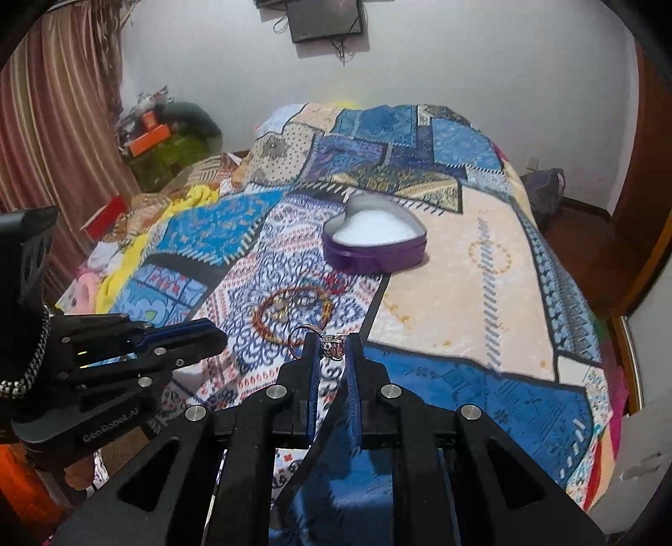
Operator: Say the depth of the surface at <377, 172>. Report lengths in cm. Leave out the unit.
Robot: 36.2
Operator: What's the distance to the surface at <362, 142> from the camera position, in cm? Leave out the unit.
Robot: 63.0
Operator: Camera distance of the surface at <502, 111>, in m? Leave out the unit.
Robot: 0.987
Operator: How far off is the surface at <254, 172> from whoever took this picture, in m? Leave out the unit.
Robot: 0.608
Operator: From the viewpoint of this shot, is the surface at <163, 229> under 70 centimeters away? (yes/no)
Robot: Yes.
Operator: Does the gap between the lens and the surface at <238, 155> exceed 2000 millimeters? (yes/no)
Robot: No.
